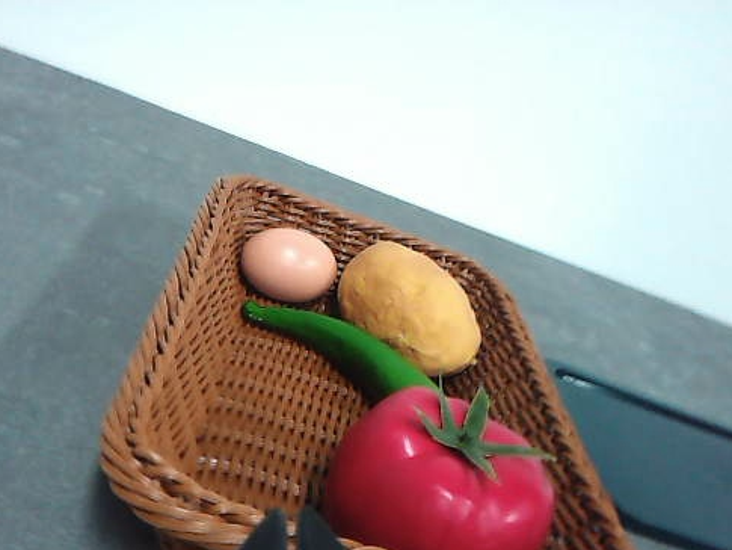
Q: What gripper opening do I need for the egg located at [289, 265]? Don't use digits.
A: Six centimetres.
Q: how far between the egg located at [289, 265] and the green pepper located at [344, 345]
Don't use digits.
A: Six centimetres.
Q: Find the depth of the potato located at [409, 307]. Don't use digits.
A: Thirty-seven centimetres.
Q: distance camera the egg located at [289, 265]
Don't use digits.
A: Thirty-nine centimetres.
